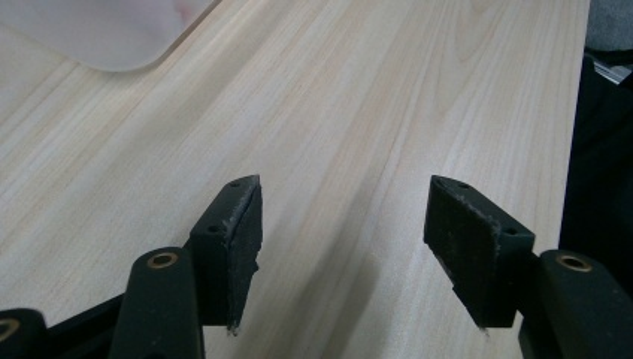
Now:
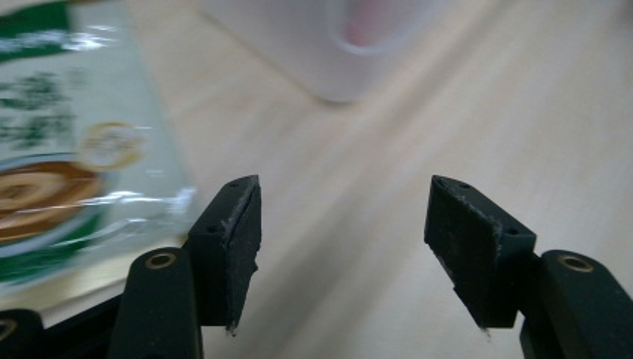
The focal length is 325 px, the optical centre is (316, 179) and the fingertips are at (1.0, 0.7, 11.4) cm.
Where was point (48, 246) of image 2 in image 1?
out of view
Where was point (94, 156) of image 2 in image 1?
out of view
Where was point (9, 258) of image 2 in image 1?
out of view
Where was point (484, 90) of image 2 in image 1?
[320, 35]
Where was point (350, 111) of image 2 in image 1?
[141, 82]
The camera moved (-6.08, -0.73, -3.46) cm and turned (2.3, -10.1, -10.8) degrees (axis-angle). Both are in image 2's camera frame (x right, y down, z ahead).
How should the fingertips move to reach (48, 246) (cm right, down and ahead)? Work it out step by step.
In image 1: out of view, so can't triangulate
Depth by eye ≈ 13.3 cm
Right of the camera = (x − centre x) × depth / focal length = (48 − 316) × 13.3 / 325 = -11.0 cm
Down from the camera = (y − centre y) × depth / focal length = (246 − 179) × 13.3 / 325 = 2.7 cm
Offset = (right, down, depth) − fingertips = (-11.0, 2.7, 13.3) − (1.0, 0.7, 11.4) = (-12.0, 2.0, 1.9) cm
Between the fingers? no
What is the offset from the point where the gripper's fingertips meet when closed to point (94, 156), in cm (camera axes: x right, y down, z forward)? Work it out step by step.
In image 1: out of view, so can't triangulate
Depth by eye ≈ 15.2 cm
Right of the camera = (x − centre x) × depth / focal length = (94 − 316) × 15.2 / 325 = -10.4 cm
Down from the camera = (y − centre y) × depth / focal length = (156 − 179) × 15.2 / 325 = -1.1 cm
Offset = (right, down, depth) − fingertips = (-10.4, -1.1, 15.2) − (1.0, 0.7, 11.4) = (-11.4, -1.8, 3.8) cm
Between the fingers? no
